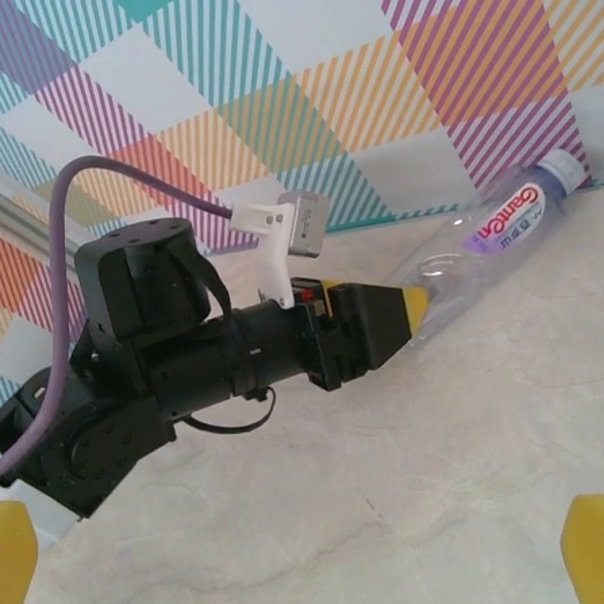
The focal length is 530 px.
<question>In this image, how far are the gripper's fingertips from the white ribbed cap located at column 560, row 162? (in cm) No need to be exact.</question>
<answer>40</answer>
